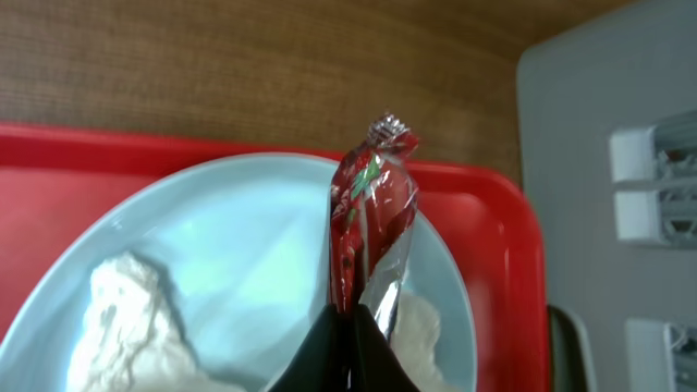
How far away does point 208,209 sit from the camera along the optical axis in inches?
5.45

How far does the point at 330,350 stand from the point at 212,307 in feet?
0.309

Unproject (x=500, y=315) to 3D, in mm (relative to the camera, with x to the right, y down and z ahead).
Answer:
(89, 70, 208)

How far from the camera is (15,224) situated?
4.98 inches

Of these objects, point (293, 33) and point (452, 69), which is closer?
point (293, 33)

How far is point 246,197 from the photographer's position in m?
0.144

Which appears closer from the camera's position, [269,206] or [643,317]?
[269,206]

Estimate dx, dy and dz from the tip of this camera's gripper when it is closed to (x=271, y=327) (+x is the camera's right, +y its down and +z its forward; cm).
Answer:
(-3.3, 2.4, 6.1)

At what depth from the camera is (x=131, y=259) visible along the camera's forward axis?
0.408ft

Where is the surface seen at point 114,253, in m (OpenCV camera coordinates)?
(-0.082, 0.020, 0.122)

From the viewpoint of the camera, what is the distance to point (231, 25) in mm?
166

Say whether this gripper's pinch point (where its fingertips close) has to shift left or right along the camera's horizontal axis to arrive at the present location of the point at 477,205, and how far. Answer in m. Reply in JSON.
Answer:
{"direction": "right", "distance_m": 0.077}

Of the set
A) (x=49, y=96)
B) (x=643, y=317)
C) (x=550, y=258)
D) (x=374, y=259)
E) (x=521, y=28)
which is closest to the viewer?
(x=374, y=259)

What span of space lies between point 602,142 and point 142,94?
0.227 metres

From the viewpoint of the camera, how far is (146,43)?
0.151m

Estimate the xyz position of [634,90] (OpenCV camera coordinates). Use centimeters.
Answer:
(14.2, -5.3, 17.4)

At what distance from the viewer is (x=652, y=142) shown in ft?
0.550

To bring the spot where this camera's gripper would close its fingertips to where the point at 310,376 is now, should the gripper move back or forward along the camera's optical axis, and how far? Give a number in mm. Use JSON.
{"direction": "back", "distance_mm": 36}

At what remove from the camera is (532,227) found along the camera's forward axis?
0.667 feet

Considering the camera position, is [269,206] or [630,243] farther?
[630,243]

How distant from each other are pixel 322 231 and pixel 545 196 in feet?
0.469

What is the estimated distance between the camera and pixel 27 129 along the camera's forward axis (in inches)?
4.57

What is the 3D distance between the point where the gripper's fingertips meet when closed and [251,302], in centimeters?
7.2

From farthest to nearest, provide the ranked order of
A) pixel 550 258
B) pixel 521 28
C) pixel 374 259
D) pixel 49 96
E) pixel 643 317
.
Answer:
1. pixel 521 28
2. pixel 550 258
3. pixel 643 317
4. pixel 49 96
5. pixel 374 259

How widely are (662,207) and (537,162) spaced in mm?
68

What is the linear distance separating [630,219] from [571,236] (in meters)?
0.031

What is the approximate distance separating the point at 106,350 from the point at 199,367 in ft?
0.118
